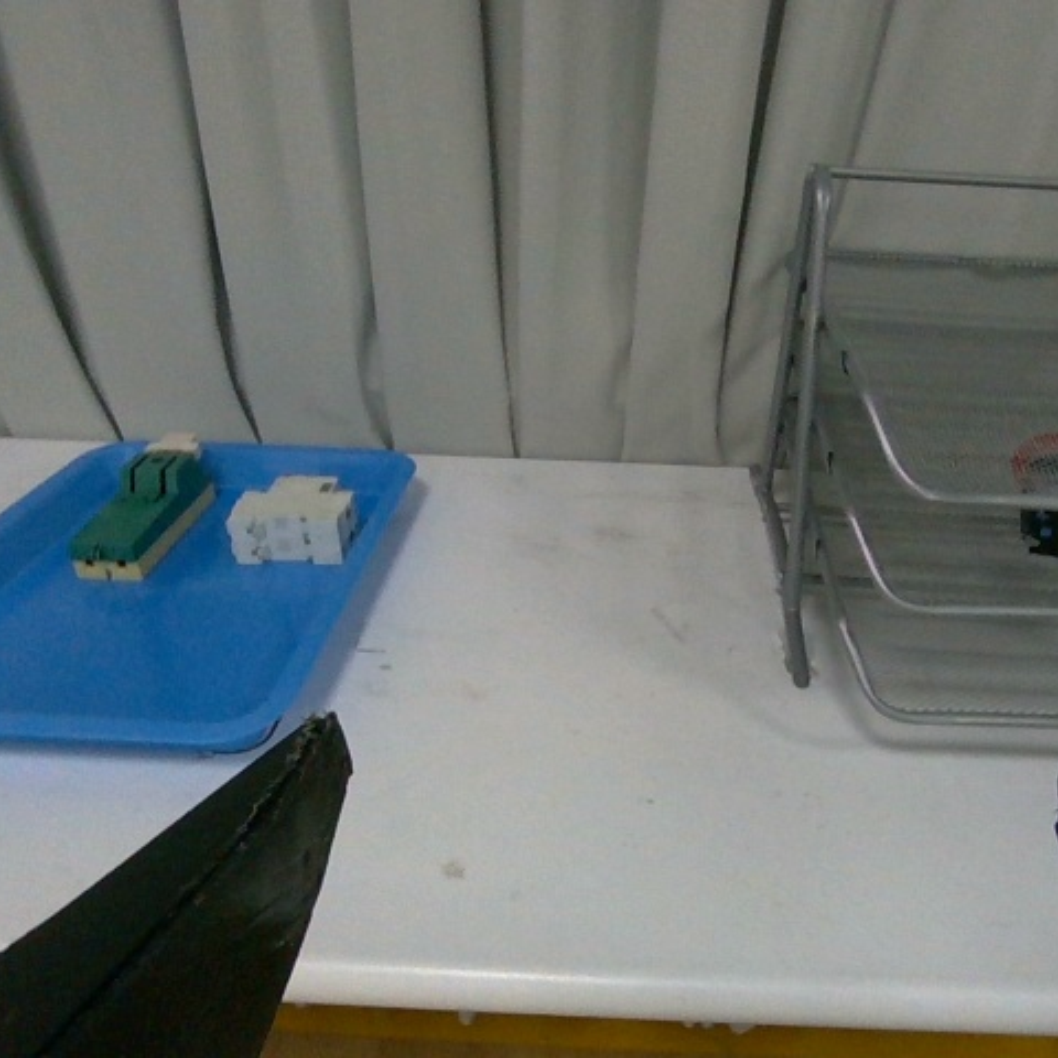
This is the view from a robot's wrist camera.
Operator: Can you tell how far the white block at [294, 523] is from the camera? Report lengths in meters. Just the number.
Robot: 0.593
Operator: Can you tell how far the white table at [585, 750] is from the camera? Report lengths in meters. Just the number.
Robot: 0.461
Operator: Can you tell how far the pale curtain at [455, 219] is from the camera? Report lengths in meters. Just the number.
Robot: 0.628
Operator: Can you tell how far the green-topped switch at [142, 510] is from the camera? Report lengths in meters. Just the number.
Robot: 0.607
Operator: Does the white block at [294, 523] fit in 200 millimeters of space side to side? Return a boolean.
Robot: true
